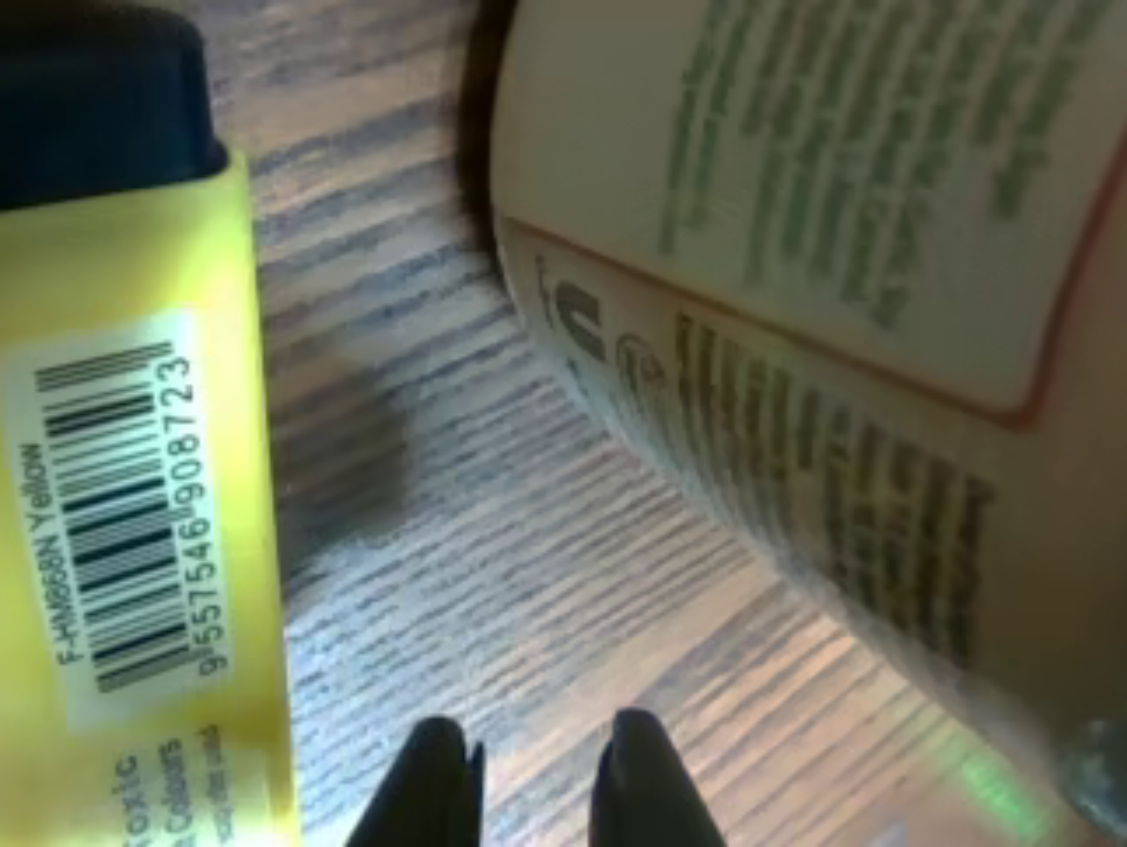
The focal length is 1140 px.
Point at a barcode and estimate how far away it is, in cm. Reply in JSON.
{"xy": [99, 390], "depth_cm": 6.9}
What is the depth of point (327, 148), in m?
0.09
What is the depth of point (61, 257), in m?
0.07
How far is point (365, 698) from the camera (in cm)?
11.4
